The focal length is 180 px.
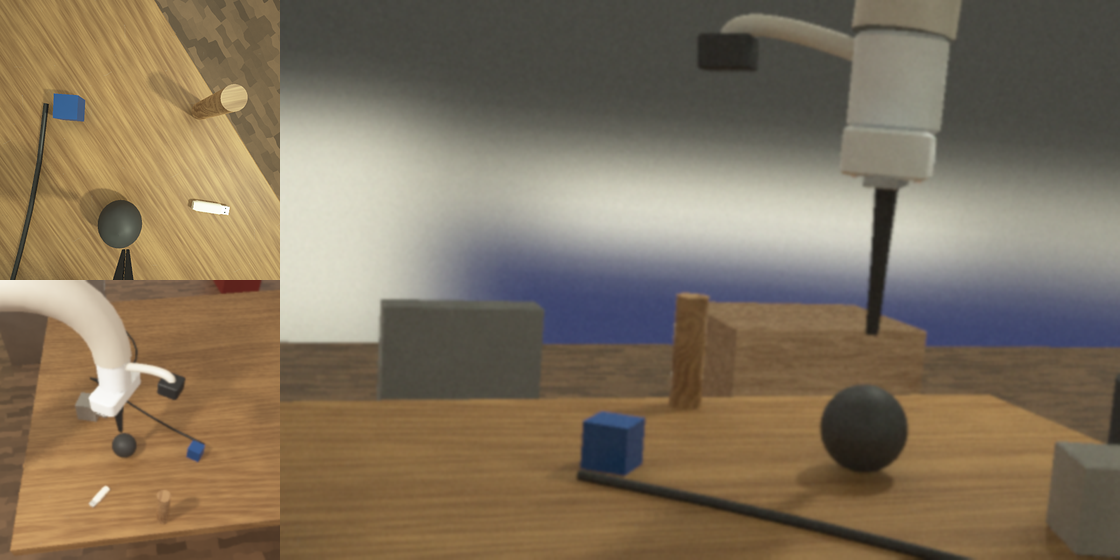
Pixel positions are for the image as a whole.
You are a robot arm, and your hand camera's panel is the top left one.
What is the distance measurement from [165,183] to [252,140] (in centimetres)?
105.7

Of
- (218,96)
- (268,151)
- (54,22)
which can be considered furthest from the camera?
(268,151)

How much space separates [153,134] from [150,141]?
0.011 meters

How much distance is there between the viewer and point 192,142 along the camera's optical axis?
25.0 cm

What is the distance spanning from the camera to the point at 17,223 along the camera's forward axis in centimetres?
24.9

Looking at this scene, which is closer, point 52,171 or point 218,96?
point 218,96

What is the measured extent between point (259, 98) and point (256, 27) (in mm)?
416

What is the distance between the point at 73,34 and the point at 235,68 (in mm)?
1091

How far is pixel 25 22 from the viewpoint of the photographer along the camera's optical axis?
0.796 feet

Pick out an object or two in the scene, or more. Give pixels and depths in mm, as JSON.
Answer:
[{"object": "ball", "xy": [119, 224], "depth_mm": 197}, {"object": "cylinder", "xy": [220, 103], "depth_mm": 164}, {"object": "plug", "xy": [210, 207], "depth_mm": 244}, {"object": "cube", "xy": [68, 107], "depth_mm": 217}]

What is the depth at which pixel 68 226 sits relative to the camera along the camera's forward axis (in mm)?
250

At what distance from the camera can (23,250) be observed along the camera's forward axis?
250mm

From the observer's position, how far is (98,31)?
0.803 ft

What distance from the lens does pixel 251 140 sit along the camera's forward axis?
1080 millimetres

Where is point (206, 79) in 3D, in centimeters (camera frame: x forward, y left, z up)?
(106.7, -40.1, 35.8)

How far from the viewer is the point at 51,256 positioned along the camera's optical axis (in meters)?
0.251

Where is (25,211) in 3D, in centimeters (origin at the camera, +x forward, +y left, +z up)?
(24.9, 16.5, -10.4)

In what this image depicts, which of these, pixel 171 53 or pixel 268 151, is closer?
pixel 171 53
